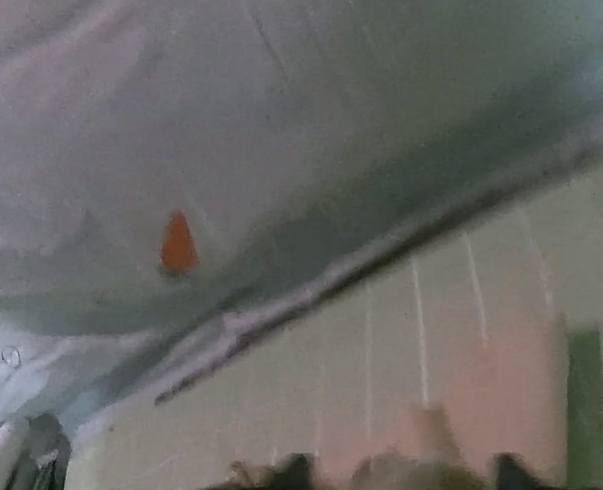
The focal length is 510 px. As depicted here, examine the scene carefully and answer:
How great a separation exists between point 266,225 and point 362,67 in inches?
5.05

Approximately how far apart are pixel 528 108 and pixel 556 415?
7.65 inches

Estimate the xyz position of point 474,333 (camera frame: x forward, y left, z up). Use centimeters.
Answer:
(26.0, -9.1, -4.6)

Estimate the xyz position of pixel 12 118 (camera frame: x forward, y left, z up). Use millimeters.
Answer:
(311, 202, 94)

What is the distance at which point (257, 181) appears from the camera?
0.327 meters

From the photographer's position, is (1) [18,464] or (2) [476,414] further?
(1) [18,464]

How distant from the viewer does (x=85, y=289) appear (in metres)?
0.411

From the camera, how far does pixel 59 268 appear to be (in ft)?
1.289

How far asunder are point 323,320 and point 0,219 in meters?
0.271

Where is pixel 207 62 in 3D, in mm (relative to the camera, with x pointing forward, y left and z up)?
(278, 56, 103)

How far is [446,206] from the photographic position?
34.0 centimetres

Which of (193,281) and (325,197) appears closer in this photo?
(325,197)

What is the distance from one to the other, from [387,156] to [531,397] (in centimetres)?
17.2

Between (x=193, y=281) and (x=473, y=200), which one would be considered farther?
(x=193, y=281)

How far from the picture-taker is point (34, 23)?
27.2 cm

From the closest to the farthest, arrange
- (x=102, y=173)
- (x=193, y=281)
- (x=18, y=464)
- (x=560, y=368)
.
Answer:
(x=560, y=368) < (x=102, y=173) < (x=193, y=281) < (x=18, y=464)

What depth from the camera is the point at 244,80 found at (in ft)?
0.928

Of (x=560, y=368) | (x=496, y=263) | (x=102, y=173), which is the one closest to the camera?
(x=560, y=368)

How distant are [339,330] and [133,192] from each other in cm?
17.1

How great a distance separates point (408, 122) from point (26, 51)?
24.8 cm

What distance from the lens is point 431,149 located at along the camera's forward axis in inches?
12.39

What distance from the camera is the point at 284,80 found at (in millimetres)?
281

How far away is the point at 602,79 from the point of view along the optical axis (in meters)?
0.278
